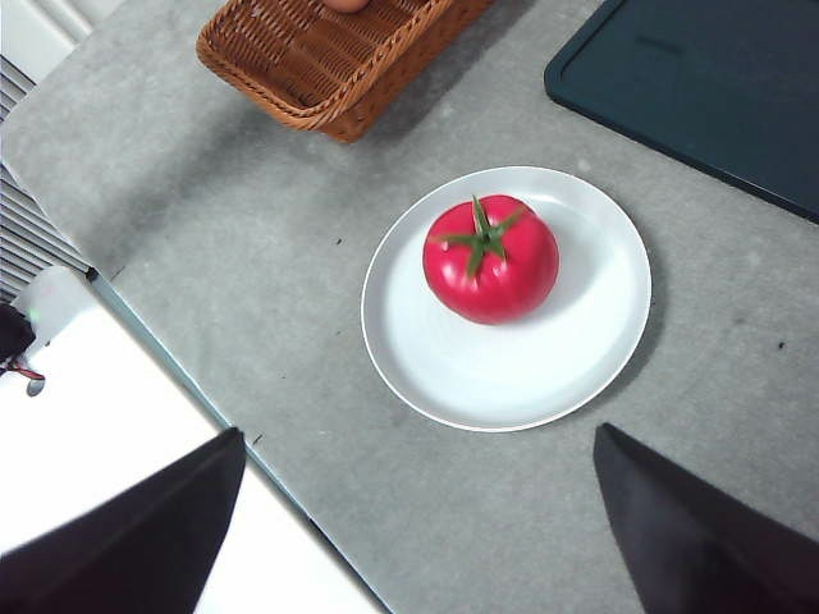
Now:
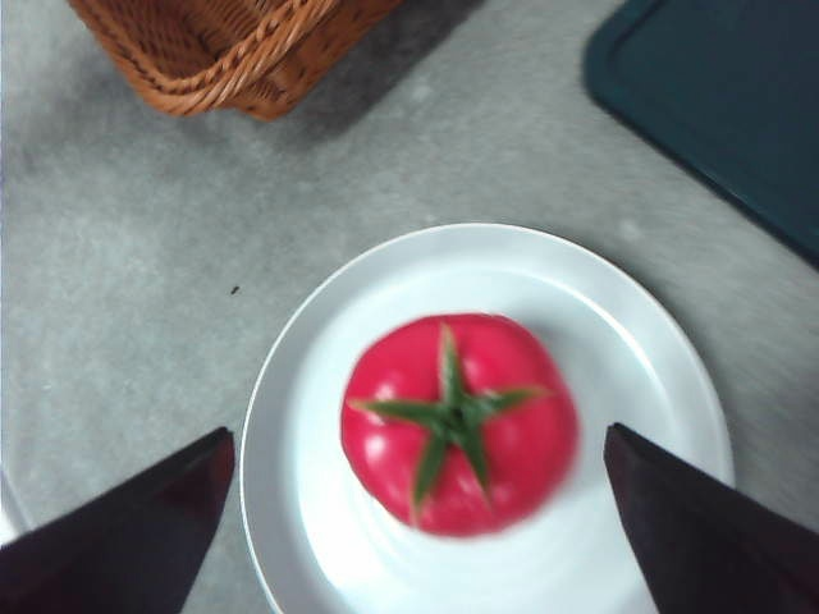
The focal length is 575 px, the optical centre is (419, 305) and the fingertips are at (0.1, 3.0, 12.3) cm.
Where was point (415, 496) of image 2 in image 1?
[467, 277]
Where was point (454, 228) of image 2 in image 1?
[478, 174]
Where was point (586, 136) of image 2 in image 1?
[552, 120]
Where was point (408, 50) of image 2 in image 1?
[436, 90]
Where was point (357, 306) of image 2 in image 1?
[422, 232]
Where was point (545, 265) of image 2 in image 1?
[535, 186]
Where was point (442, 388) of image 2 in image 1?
[480, 224]
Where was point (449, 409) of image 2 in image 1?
[482, 235]
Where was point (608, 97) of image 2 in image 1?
[562, 96]
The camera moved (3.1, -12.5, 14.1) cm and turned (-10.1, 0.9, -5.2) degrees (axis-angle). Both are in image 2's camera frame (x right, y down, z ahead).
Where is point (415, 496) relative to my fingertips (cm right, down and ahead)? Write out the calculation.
Same point in image 1: (467, 277)
Lens distortion: small
Corrected for the turn = (467, 277) rotated by (10.1, -0.9, 5.2) degrees = (466, 178)
Shift in y = 178 − 496 = -318 px
Pixels from centre = 178 − 305 = -127 px
Depth = (focal length × move down − pixels from centre × move ahead) / shift = (575 × (-12.5) − (-127) × 14.1) / (-318) = (-7187.5 − (-1790.7)) / (-318) = -5396.8 / (-318) = 17.0 cm
Right of the camera = (x − centre x) × depth / focal length = (415 − 419) × 17.0 / 575 = -0.1 cm
Down from the camera = (y − centre y) × depth / focal length = (496 − 305) × 17.0 / 575 = 5.6 cm
Offset = (right, down, depth) − fingertips = (-0.1, 5.6, 17.0) − (0.1, 3.0, 12.3) = (-0.2, 2.6, 4.7) cm
Is that point where the fingertips would close? no
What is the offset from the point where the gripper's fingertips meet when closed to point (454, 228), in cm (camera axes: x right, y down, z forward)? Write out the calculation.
Same point in image 1: (478, 174)
Lens distortion: small
Corrected for the turn = (478, 174) rotated by (10.1, -0.9, 5.2) degrees = (489, 68)
Shift in y = 68 − 228 = -160 px
Pixels from centre = 68 − 305 = -237 px
Depth = (focal length × move down − pixels from centre × move ahead) / shift = (575 × (-12.5) − (-237) × 14.1) / (-160) = (-7187.5 − (-3341.7)) / (-160) = -3845.8 / (-160) = 24.0 cm
Right of the camera = (x − centre x) × depth / focal length = (454 − 419) × 24.0 / 575 = 1.5 cm
Down from the camera = (y − centre y) × depth / focal length = (228 − 305) × 24.0 / 575 = -3.2 cm
Offset = (right, down, depth) − fingertips = (1.5, -3.2, 24.0) − (0.1, 3.0, 12.3) = (1.4, -6.2, 11.7) cm
Is that point where the fingertips would close? no
